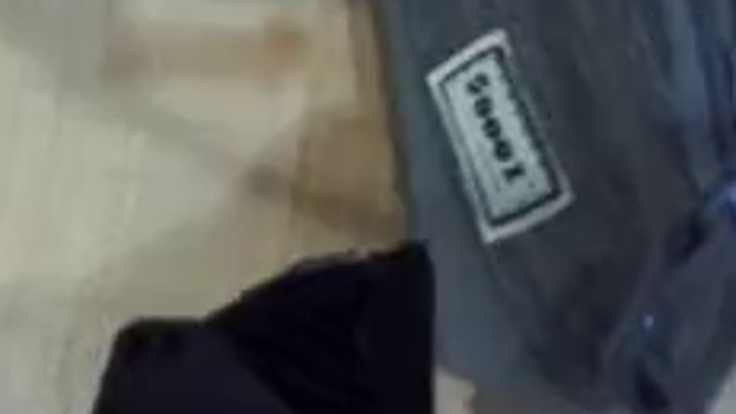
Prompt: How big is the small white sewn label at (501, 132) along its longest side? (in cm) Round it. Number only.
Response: 4

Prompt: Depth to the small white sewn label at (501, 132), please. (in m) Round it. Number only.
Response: 0.22

